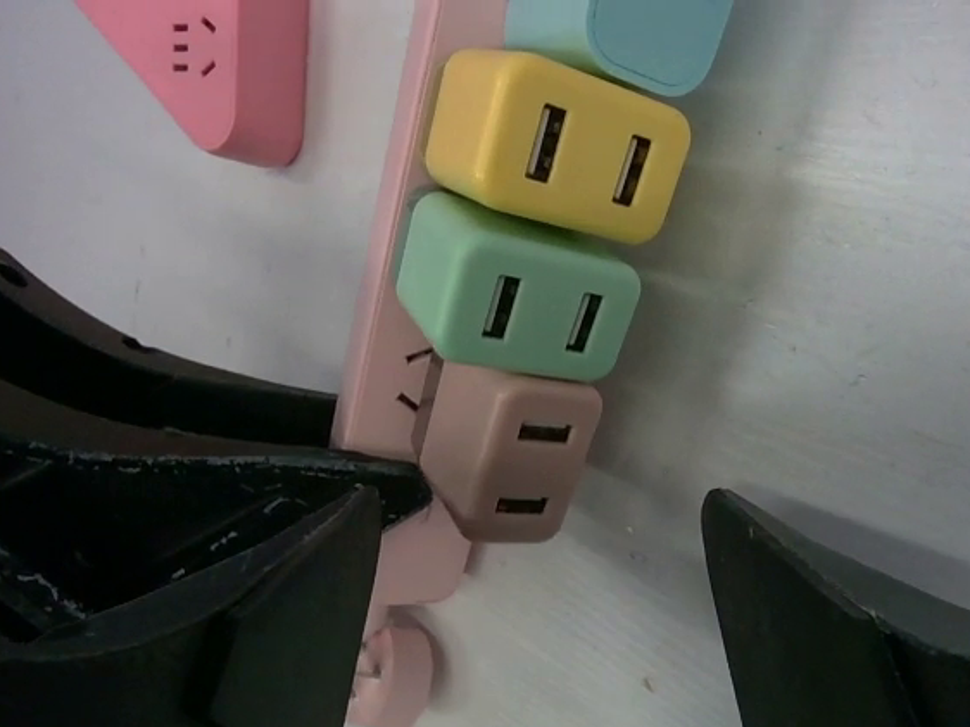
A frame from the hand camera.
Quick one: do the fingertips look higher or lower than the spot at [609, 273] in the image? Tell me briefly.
The fingertips are lower in the image.
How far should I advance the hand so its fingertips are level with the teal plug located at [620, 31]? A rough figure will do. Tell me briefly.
Something like 45 mm.
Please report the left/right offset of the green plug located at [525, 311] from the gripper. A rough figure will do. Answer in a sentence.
That's 3 mm to the left.
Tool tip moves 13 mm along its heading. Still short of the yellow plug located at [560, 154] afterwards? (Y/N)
Y
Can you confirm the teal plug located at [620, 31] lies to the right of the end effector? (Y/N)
Y
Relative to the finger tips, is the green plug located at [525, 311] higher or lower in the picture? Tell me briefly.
In the picture, the green plug located at [525, 311] appears higher than the finger tips.
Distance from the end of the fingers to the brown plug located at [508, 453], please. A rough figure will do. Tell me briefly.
About 18 mm from the brown plug located at [508, 453].
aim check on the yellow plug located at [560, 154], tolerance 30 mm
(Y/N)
N
